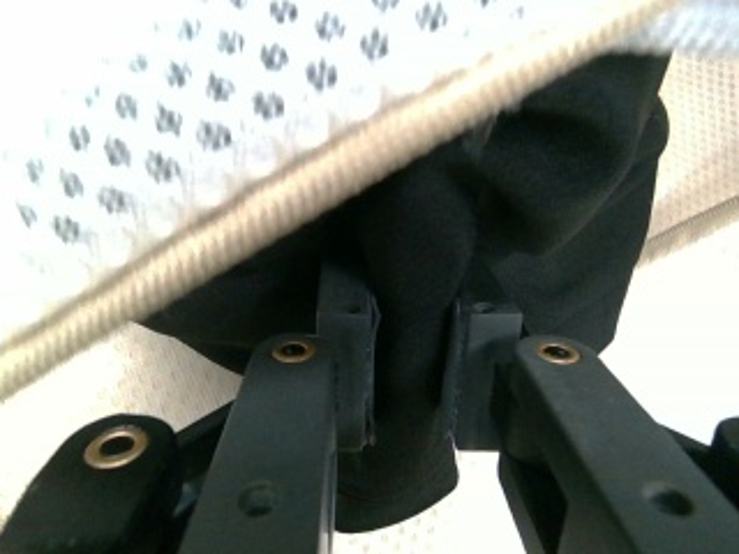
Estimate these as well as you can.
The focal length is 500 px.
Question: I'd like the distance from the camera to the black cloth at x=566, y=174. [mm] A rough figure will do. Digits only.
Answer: 95

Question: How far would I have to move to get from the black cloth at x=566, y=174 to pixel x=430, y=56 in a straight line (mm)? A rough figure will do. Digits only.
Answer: 43

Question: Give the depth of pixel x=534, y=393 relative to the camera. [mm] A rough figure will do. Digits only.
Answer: 67

